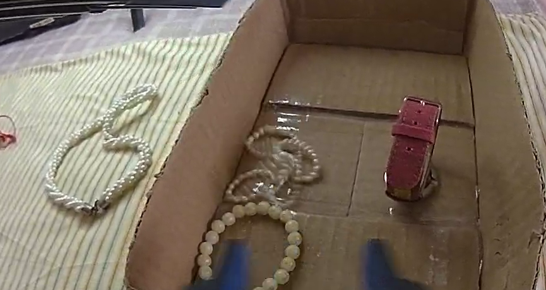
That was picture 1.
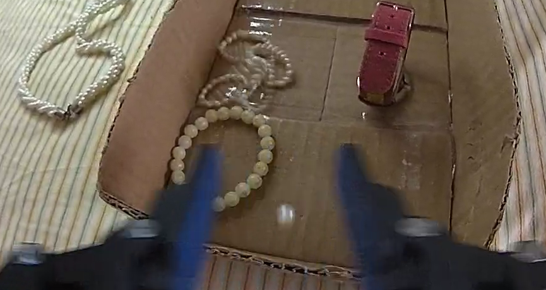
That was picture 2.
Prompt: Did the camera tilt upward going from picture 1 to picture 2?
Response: No.

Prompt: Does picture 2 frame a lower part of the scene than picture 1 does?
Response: Yes.

